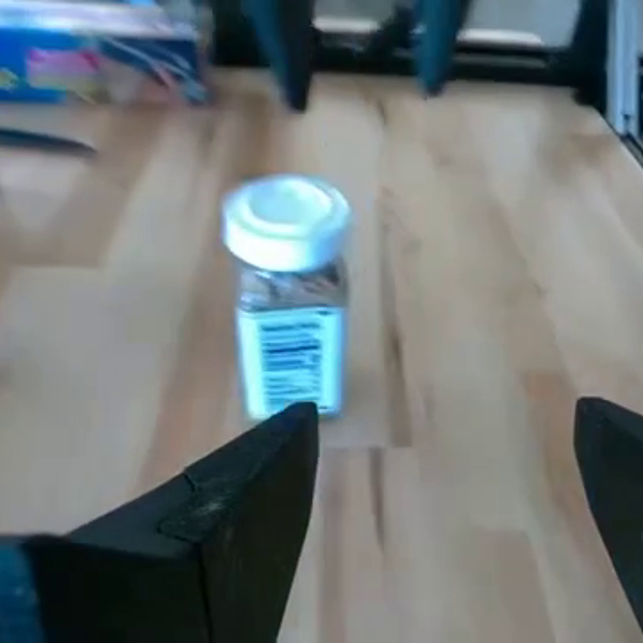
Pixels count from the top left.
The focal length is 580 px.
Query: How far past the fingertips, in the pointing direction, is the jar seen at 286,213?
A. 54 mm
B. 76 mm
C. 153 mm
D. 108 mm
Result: D
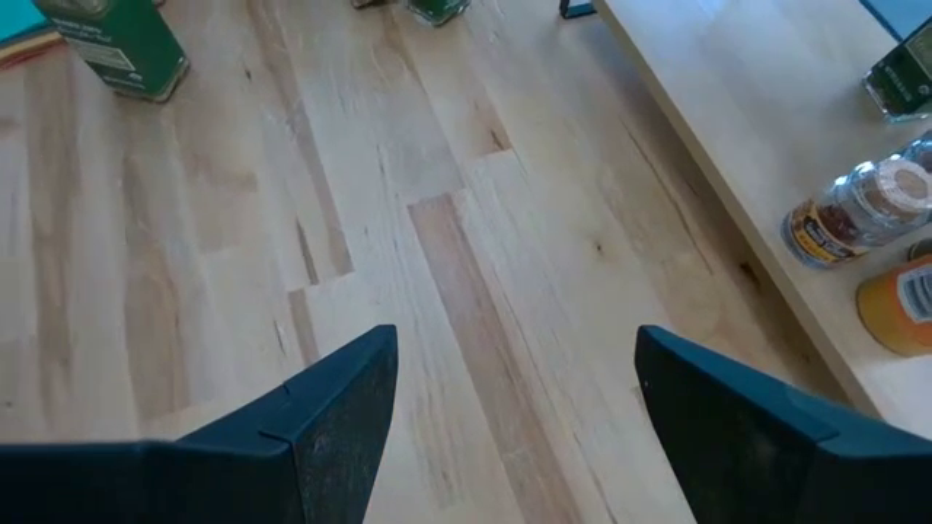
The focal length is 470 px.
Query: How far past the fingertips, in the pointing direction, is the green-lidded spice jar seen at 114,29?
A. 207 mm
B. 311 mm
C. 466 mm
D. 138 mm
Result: A
